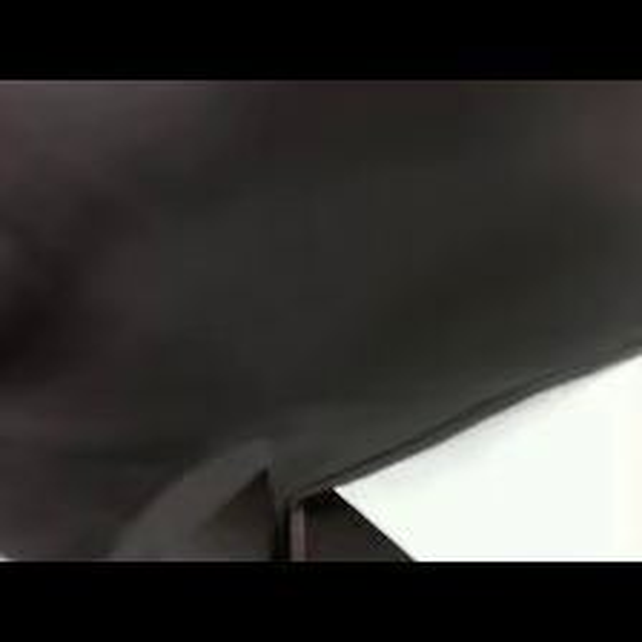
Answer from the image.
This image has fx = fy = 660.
<question>Compared with point x=388, y=514, is point x=606, y=531 farther from the camera?</question>
<answer>No.</answer>
<question>Which is closer: point x=640, y=396, point x=419, y=537?</question>
<answer>Closer: point x=640, y=396</answer>
<question>Work out how far point x=640, y=396 is from point x=606, y=531. In m, please.</question>
<answer>My estimate is 0.063 metres.</answer>
<question>So how far is point x=431, y=497 from point x=419, y=537, in m?</question>
<answer>Approximately 0.026 metres.</answer>
